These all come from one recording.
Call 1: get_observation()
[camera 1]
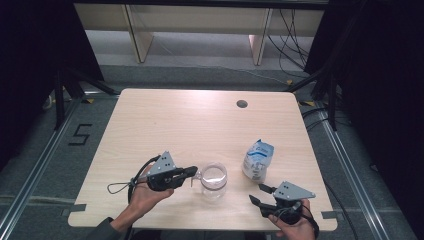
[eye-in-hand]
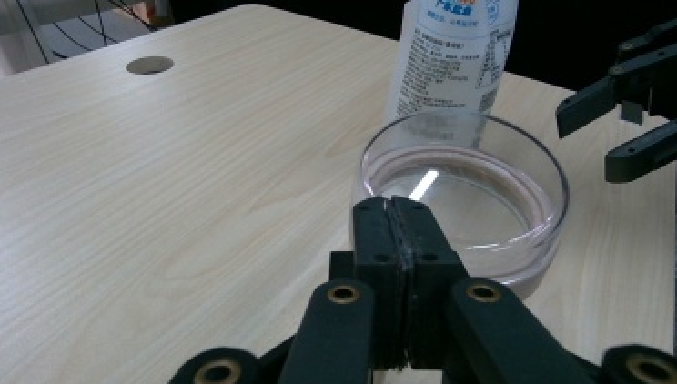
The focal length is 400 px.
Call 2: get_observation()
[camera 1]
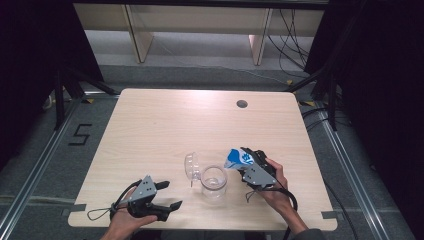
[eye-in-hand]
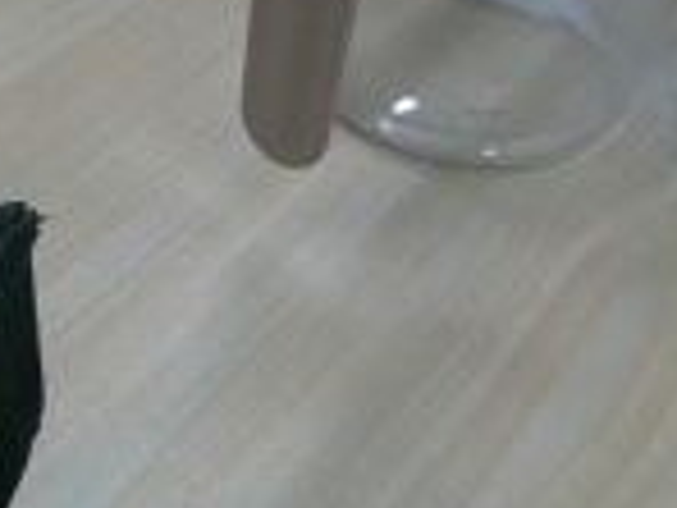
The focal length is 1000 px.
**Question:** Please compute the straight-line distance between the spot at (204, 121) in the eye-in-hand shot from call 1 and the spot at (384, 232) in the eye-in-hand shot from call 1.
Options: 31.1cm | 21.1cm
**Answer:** 31.1cm

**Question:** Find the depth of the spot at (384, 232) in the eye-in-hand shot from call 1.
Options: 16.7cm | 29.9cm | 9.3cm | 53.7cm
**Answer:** 9.3cm

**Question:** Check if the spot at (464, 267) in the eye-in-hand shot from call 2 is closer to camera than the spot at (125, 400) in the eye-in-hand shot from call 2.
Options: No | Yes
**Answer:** No

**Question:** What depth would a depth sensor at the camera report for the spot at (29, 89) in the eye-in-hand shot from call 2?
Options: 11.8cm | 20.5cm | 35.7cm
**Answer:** 20.5cm

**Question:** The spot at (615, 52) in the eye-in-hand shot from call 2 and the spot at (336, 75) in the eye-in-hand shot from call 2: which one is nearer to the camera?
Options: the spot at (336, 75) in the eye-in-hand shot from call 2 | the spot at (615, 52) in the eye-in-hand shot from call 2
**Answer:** the spot at (336, 75) in the eye-in-hand shot from call 2

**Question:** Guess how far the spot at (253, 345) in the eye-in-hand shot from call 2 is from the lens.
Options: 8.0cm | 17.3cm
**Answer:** 17.3cm

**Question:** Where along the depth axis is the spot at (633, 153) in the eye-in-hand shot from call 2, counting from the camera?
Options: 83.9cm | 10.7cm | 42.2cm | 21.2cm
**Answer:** 21.2cm

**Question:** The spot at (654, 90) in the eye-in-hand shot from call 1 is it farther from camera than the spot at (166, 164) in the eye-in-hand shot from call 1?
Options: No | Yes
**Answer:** No

